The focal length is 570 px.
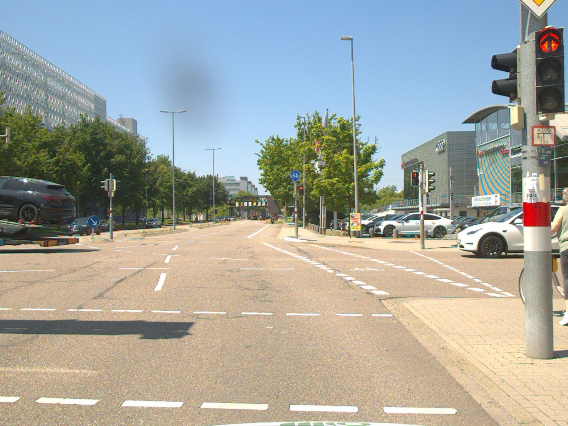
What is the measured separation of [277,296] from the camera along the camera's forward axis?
1015cm

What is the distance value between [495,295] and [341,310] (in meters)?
3.15

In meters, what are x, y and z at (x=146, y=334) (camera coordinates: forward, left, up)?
(7.04, 1.68, -1.41)

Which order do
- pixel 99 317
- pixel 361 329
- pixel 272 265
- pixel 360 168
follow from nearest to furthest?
pixel 361 329 < pixel 99 317 < pixel 272 265 < pixel 360 168

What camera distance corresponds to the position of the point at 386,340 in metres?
6.77

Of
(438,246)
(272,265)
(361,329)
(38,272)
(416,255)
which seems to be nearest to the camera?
(361,329)

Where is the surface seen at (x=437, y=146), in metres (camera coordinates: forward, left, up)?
(78.64, -21.23, 8.74)

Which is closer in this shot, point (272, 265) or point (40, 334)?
point (40, 334)

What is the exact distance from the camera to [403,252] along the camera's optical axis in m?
20.4

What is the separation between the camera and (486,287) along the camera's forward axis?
36.6 ft

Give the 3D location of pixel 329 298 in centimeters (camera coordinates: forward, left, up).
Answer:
(987, -79, -140)

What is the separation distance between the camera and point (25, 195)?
2119 cm

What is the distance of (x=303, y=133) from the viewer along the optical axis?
218ft

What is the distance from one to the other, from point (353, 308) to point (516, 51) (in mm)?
4374

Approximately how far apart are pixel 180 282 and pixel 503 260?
9.89 metres

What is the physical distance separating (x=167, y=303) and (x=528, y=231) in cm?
574

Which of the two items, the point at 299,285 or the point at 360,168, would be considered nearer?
the point at 299,285

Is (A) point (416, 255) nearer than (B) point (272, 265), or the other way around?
(B) point (272, 265)

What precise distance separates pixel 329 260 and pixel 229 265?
3.11 metres

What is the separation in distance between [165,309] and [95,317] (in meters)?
1.06

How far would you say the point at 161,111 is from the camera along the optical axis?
167ft

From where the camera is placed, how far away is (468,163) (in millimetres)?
75181

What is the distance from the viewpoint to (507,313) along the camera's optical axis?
324 inches
